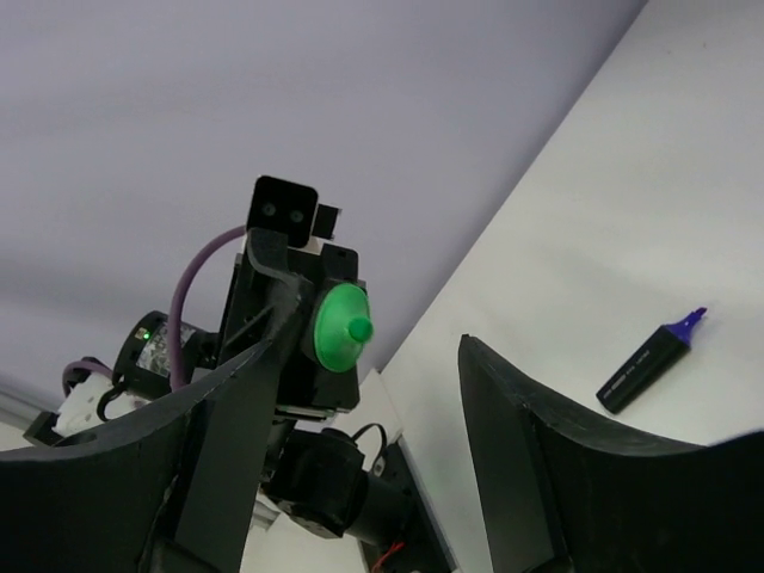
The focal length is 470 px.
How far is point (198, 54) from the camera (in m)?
0.580
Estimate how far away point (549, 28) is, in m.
0.664
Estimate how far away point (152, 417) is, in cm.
8.6
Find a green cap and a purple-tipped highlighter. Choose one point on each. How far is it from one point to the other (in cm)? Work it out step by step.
Green cap: at (343, 328), depth ≈ 13.4 cm
Purple-tipped highlighter: at (666, 345), depth ≈ 33.2 cm
Difference across the image ≈ 21.4 cm
Depth difference = 33.2 - 13.4 = 19.8 cm
Total distance = √(difference across the image² + depth difference²) = √(21.4² + 19.8²) = 29.2 cm
